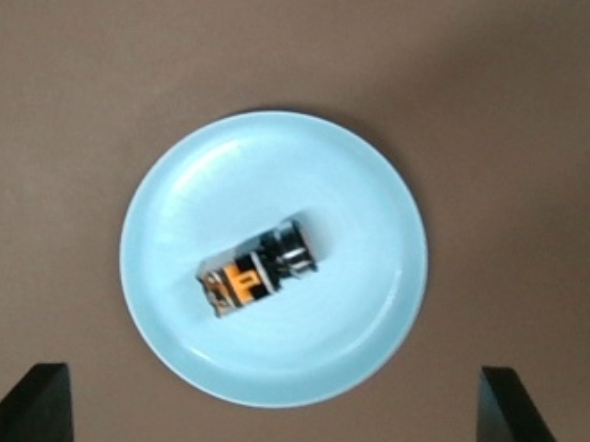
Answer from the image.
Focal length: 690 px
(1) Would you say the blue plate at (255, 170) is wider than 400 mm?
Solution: no
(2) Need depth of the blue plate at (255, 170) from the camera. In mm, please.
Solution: 420
